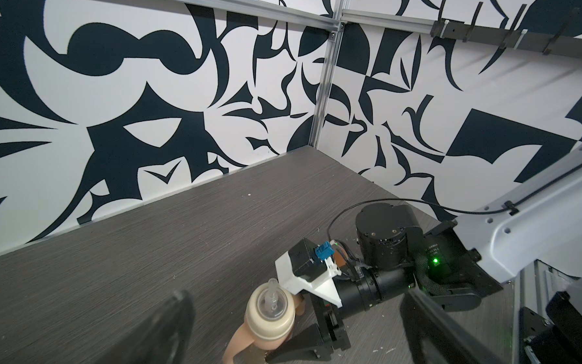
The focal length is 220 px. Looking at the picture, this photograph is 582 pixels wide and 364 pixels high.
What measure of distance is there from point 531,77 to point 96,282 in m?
0.971

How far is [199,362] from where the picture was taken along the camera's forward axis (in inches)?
12.15

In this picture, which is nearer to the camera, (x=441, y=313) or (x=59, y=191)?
(x=441, y=313)

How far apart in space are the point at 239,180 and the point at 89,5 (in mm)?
443

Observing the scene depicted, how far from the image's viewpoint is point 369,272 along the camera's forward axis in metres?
0.277

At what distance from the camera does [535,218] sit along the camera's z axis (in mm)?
211

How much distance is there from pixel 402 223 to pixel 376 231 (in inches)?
1.18

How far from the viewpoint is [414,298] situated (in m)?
0.083

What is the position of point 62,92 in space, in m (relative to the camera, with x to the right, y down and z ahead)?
(-0.390, -0.143, 0.375)

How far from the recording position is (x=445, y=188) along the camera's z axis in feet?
2.260

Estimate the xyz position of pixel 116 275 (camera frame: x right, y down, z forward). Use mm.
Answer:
(-305, 153, 387)

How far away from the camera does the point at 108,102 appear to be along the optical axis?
42.3 centimetres

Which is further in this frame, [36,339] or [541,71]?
[541,71]

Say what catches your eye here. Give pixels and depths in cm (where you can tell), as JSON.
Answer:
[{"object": "cream round collar", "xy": [269, 323], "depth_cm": 24.7}, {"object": "peach two-handle ring", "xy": [237, 343]}]

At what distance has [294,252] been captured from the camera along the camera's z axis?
0.239m

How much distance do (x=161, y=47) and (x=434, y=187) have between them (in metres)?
0.828

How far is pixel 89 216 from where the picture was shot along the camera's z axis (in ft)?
1.584

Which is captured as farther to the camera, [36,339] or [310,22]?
[310,22]
